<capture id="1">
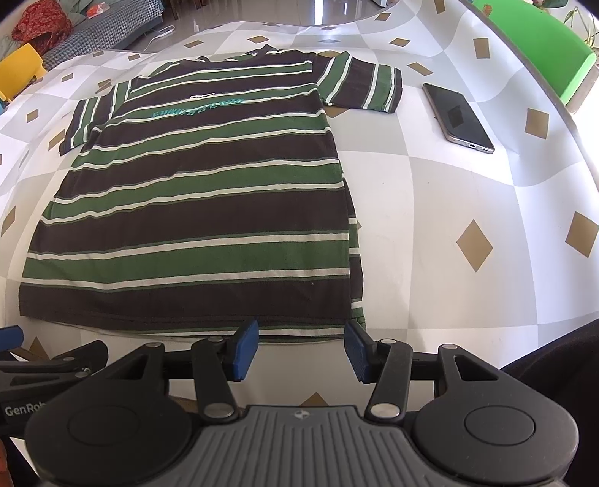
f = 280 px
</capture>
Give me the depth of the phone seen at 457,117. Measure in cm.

around 33.4 cm

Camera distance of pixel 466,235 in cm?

around 28.3 cm

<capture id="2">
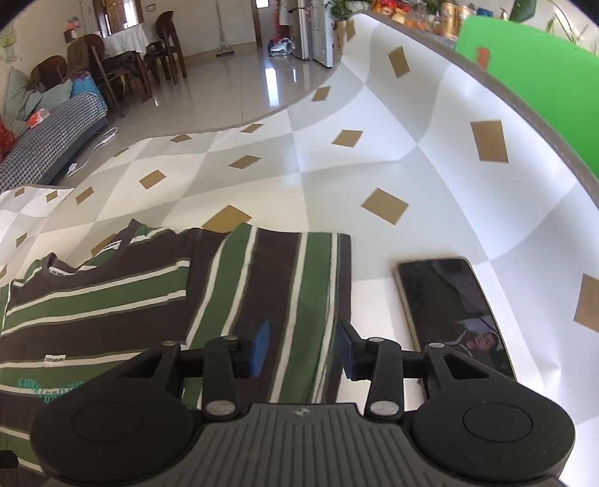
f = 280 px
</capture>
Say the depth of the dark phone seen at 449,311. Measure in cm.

around 19.7 cm

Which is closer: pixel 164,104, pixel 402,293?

pixel 402,293

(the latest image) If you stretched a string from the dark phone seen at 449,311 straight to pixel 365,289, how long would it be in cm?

around 7.3 cm

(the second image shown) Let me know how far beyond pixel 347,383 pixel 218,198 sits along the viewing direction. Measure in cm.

around 15.5 cm

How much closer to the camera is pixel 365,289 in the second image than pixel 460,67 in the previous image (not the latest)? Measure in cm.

19.3 cm

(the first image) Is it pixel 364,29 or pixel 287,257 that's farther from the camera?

pixel 364,29

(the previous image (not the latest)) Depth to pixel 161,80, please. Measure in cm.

around 40.5 cm

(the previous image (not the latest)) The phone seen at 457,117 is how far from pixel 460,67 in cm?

around 21.9 cm

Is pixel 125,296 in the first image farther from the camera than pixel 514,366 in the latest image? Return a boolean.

true

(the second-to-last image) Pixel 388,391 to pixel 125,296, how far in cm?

around 26.1 cm

